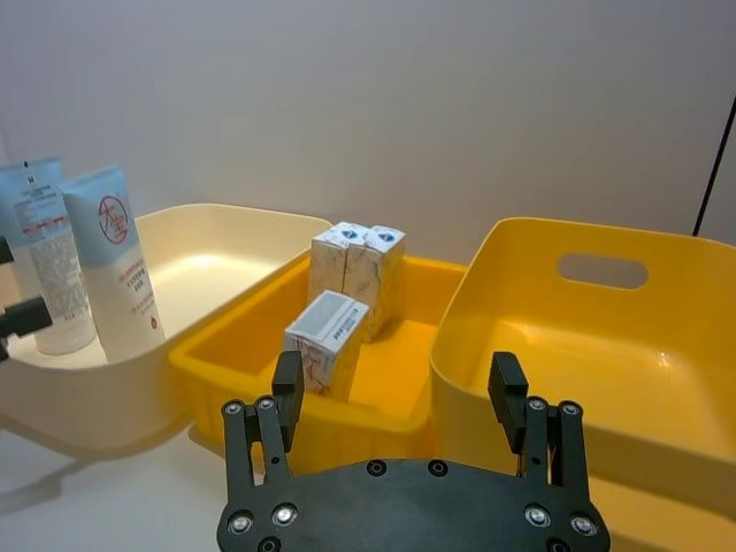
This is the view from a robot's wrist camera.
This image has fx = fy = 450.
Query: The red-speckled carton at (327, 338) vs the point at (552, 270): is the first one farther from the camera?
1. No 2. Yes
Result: 1
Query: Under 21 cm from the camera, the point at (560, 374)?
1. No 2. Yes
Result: 1
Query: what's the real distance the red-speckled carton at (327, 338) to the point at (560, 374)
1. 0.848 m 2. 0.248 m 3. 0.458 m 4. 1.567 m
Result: 2
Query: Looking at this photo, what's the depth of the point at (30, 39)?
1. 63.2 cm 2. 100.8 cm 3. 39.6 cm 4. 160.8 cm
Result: 1
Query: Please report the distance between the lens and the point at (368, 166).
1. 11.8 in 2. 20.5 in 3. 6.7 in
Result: 2
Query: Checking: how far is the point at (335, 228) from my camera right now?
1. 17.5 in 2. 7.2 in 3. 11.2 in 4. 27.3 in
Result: 1
